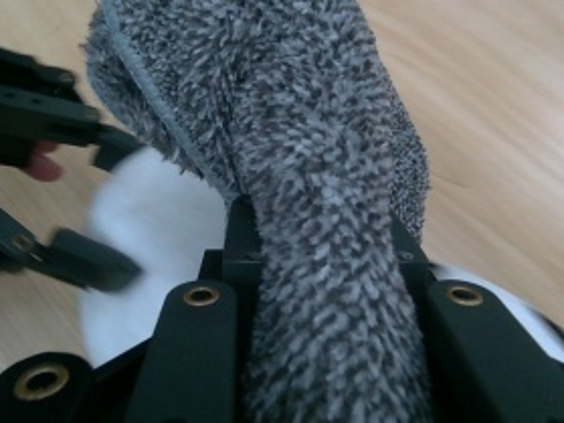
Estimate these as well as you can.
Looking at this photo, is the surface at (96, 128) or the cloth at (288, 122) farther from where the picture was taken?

the surface at (96, 128)

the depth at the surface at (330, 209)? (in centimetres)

~7 cm

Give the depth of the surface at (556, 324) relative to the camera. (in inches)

~10 in

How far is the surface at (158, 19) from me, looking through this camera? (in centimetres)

~9 cm

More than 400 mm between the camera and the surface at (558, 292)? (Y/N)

N

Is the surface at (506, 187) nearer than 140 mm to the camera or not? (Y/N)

N

